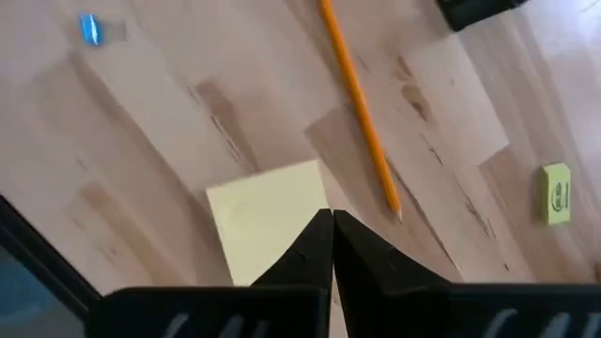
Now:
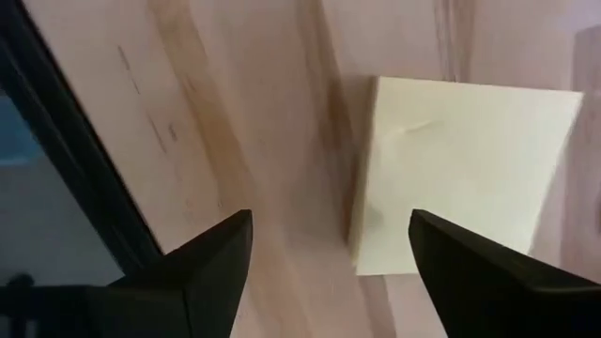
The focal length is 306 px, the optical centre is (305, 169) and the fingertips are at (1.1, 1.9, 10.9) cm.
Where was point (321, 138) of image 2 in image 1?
[197, 230]
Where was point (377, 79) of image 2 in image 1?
[205, 191]
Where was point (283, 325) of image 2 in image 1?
out of view
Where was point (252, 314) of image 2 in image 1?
out of view
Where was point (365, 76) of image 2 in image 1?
[201, 190]
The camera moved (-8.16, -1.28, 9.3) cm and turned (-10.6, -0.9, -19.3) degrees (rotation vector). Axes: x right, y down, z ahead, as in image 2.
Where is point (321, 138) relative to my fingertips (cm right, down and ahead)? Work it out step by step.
Match in image 1: (197, 230)
Lens distortion: small
Without the rotation = (197, 230) rotated by (10.6, 0.9, 19.3) degrees = (199, 136)
Disparity in x = 199 - 321 = -122 px
Pixels from centre = 199 - 305 = -106 px
Depth = (focal length × move right - pixels from centre × move ahead) / disparity = (306 × (-8.16) - (-106) × 9.3) / (-122) = (-2496.96 - (-985.8)) / (-122) = -1511.16 / (-122) = 12.4 cm
Right of the camera = (x - centre x) × depth / focal length = (321 - 305) × 12.4 / 306 = 0.6 cm
Down from the camera = (y - centre y) × depth / focal length = (138 - 169) × 12.4 / 306 = -1.3 cm
Offset = (right, down, depth) - fingertips = (0.6, -1.3, 12.4) - (1.1, 1.9, 10.9) = (-0.5, -3.2, 1.5) cm
Between the fingers? no
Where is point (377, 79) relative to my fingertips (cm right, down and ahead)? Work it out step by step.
Match in image 1: (205, 191)
Lens distortion: small
Without the rotation = (205, 191) rotated by (10.6, 0.9, 19.3) degrees = (217, 101)
Disparity in x = 217 - 377 = -160 px
Pixels from centre = 217 - 305 = -88 px
Depth = (focal length × move right - pixels from centre × move ahead) / disparity = (306 × (-8.16) - (-88) × 9.3) / (-160) = (-2496.96 - (-818.4)) / (-160) = -1678.56 / (-160) = 10.5 cm
Right of the camera = (x - centre x) × depth / focal length = (377 - 305) × 10.5 / 306 = 2.5 cm
Down from the camera = (y - centre y) × depth / focal length = (79 - 169) × 10.5 / 306 = -3.1 cm
Offset = (right, down, depth) - fingertips = (2.5, -3.1, 10.5) - (1.1, 1.9, 10.9) = (1.4, -5.0, -0.4) cm
Between the fingers? no
